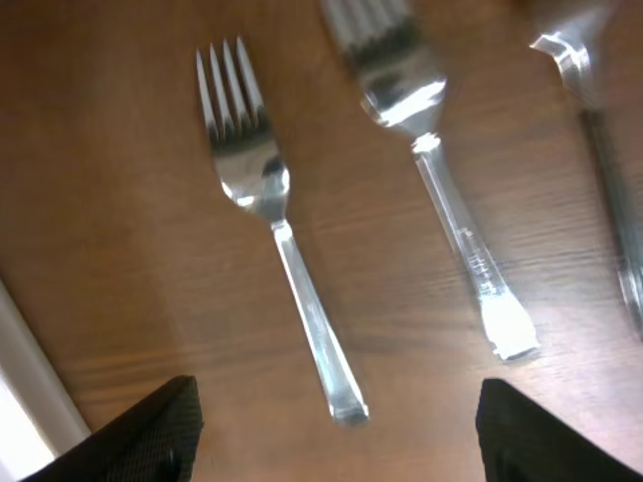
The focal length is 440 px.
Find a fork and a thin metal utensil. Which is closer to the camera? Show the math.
Fork: pixel (244, 145), depth: about 17.8 cm
Thin metal utensil: pixel (568, 19), depth: about 15.6 cm
Compare the depths: 15.6 < 17.8
Answer: thin metal utensil
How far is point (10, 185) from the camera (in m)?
0.19
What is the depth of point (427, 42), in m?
0.16
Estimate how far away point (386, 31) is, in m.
0.16
